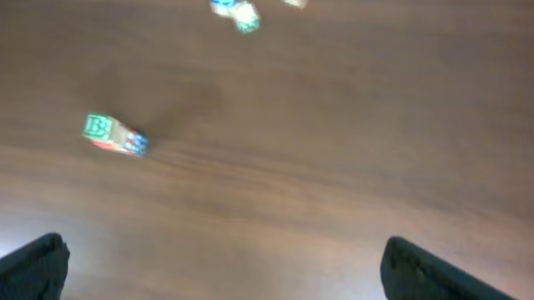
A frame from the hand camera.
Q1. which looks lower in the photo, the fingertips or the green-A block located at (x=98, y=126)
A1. The fingertips.

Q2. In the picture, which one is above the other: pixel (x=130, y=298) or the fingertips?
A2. The fingertips.

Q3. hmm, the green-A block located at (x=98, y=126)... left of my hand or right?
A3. Left.

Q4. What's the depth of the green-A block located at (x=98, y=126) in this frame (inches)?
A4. 16.0 in.

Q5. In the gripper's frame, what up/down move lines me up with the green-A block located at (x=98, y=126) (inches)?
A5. Down by 3.7 in.

